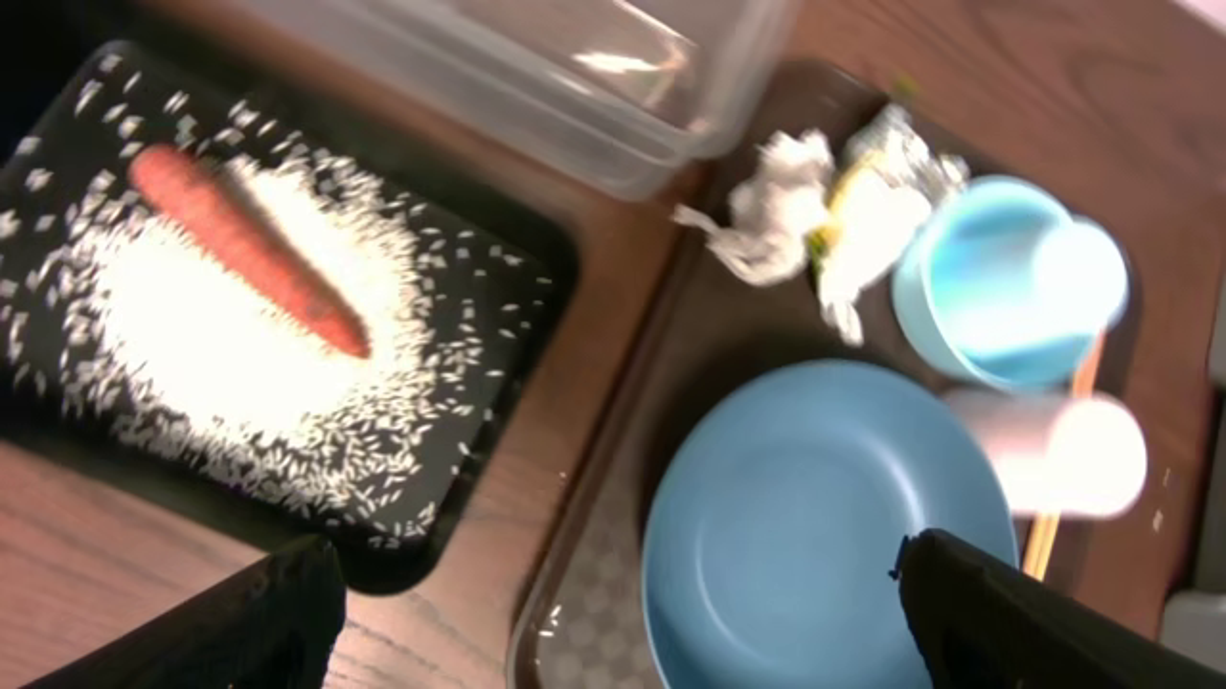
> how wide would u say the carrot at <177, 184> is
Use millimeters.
24
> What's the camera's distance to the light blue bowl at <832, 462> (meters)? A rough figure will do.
0.35
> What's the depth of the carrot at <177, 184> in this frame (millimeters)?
271
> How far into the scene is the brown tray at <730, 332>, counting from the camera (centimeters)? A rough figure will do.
35
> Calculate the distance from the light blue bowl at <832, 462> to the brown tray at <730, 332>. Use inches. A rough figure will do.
4
